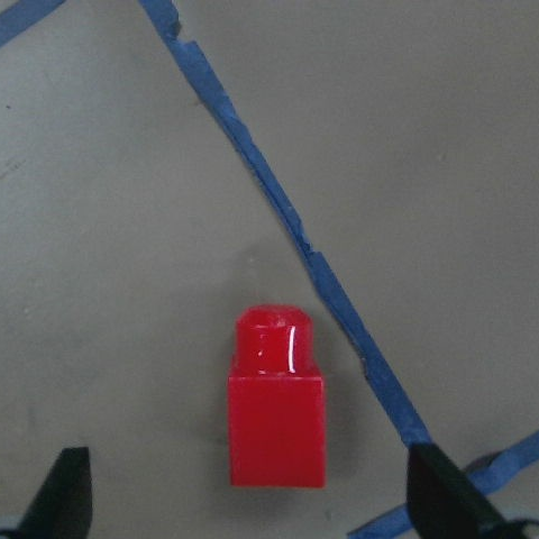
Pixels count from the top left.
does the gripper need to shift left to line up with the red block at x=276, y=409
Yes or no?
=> No
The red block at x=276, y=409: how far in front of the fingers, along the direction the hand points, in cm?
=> 0.9
